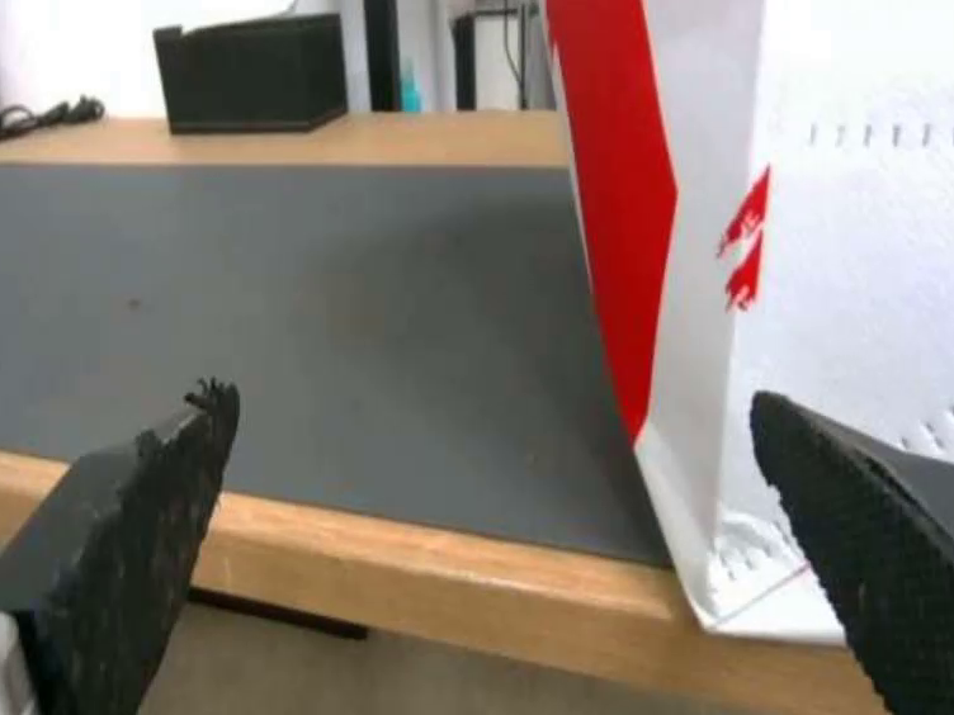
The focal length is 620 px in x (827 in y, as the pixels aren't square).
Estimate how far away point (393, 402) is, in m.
0.286
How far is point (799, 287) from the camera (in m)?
0.189
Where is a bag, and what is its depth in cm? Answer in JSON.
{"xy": [811, 135], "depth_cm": 17.8}
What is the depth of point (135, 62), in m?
0.935
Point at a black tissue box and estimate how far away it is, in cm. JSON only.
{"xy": [265, 74], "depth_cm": 75.1}
